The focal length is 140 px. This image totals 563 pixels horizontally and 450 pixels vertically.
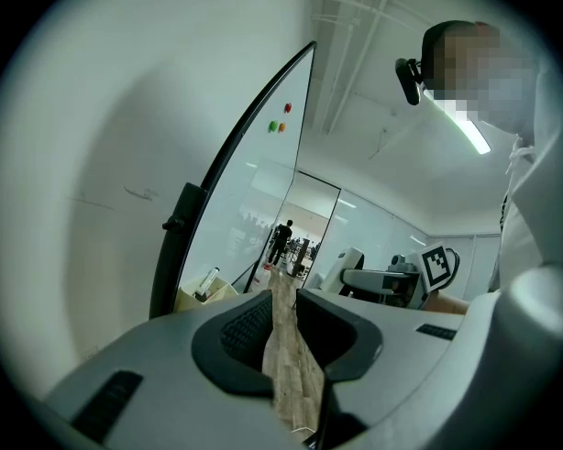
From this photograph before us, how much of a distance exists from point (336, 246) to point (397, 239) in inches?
53.42

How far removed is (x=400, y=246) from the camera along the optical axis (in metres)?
2.294

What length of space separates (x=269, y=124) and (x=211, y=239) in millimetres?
289

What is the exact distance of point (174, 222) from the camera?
0.476 ft

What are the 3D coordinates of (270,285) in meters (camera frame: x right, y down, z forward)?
(-0.231, 1.334, 2.890)

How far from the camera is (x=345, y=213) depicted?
7.900 ft

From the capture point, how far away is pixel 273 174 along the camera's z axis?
0.548m

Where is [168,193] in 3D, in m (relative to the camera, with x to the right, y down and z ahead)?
(-0.131, -0.036, 0.132)

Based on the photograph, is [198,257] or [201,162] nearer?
[201,162]

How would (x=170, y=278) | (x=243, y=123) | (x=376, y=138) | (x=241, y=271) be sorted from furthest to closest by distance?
(x=376, y=138) → (x=241, y=271) → (x=243, y=123) → (x=170, y=278)

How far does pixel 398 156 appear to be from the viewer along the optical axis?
2.221 m

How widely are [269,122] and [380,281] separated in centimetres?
37.7

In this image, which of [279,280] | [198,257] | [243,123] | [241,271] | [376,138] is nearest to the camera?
[243,123]

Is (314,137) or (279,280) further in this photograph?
(279,280)

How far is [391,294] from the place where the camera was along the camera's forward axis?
15.9 cm

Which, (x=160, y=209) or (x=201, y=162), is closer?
(x=160, y=209)

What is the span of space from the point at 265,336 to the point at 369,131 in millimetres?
3186

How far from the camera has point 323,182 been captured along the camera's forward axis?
2391 millimetres

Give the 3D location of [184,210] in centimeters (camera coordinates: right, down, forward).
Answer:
(-12.7, -1.9, 16.0)

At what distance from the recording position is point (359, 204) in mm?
2398

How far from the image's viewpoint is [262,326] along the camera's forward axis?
0.293 feet

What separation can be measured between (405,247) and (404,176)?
5.043ft

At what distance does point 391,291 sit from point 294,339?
6.261ft
